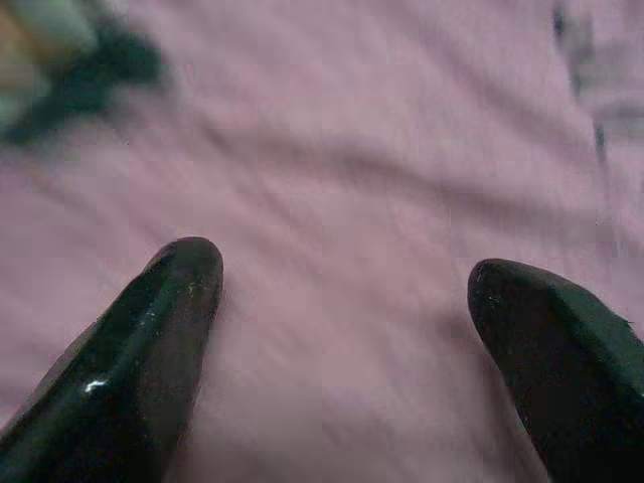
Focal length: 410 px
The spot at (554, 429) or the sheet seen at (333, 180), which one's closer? the spot at (554, 429)
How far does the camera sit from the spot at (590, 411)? approx. 2.4in
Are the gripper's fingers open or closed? Open, spread apart
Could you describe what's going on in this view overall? Two dark, glossy gripper fingers reach in from the bottom corners over a wrinkled pinkish-purple cloth that fills most of the view. A blurry dark green and tan patch sits in the upper left corner, and there are some greyish-green markings at the upper right. Nothing is held between the fingers.
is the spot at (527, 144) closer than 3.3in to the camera nope
